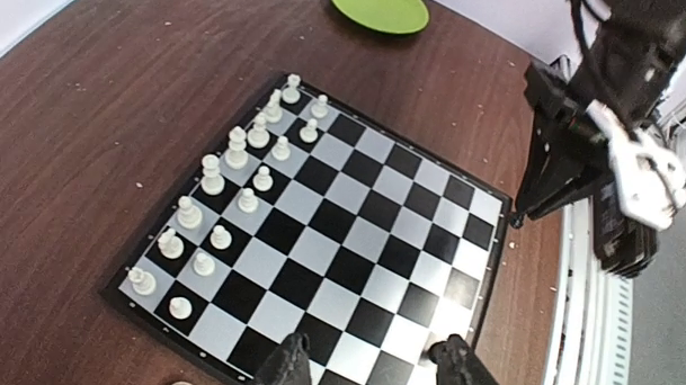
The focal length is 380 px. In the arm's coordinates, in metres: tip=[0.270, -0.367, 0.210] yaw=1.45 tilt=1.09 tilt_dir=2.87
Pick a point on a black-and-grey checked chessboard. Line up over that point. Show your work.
Black-and-grey checked chessboard: at (368, 250)
Going straight down, the gripper lands at: (301, 381)
Error right in the picture ≈ 0.046 m
Error up in the picture ≈ 0.109 m
Picture right, in the arm's axes = (cos(yaw), sin(yaw)) = (cos(1.45), sin(1.45)) = (0.121, 0.993)
Picture up, in the arm's axes = (-sin(yaw), cos(yaw)) = (-0.993, 0.121)
Move = error right * picture right + error up * picture up = 0.046 * (0.121, 0.993) + 0.109 * (-0.993, 0.121) = (-0.103, 0.059) m
Target = tip + move = (0.270, -0.367) + (-0.103, 0.059) = (0.167, -0.308) m
Length of the move = sqrt((-0.103)^2 + 0.059^2) = 0.119 m
Lined up to begin with (within 0.02 m)? 0.119 >= 0.02, so no
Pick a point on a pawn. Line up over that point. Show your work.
Pawn: at (309, 133)
Going straight down, the gripper lands at: (301, 381)
Error right in the picture ≈ -0.016 m, ignoring height (the point only appears right of the landing spot because of the viewpoint)
Error up in the picture ≈ 0.213 m
Picture right, in the arm's axes = (cos(yaw), sin(yaw)) = (cos(1.45), sin(1.45)) = (0.121, 0.993)
Picture up, in the arm's axes = (-sin(yaw), cos(yaw)) = (-0.993, 0.121)
Move = error right * picture right + error up * picture up = -0.016 * (0.121, 0.993) + 0.213 * (-0.993, 0.121) = (-0.213, 0.010) m
Target = tip + move = (0.270, -0.367) + (-0.213, 0.010) = (0.057, -0.357) m
Length of the move = sqrt((-0.213)^2 + 0.010^2) = 0.213 m
Lined up to begin with (within 0.02 m)? 0.213 >= 0.02, so no
